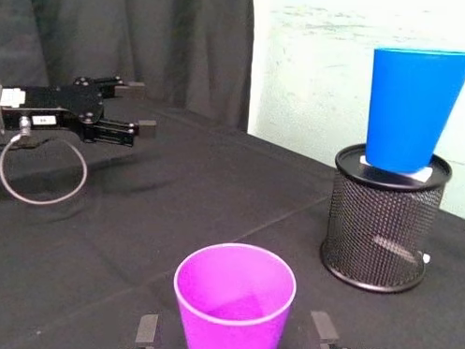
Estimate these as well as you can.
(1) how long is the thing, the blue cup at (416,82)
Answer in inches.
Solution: 3.2 inches
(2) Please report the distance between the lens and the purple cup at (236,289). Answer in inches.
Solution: 9.2 inches
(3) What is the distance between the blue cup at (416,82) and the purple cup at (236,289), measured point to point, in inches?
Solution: 6.9 inches
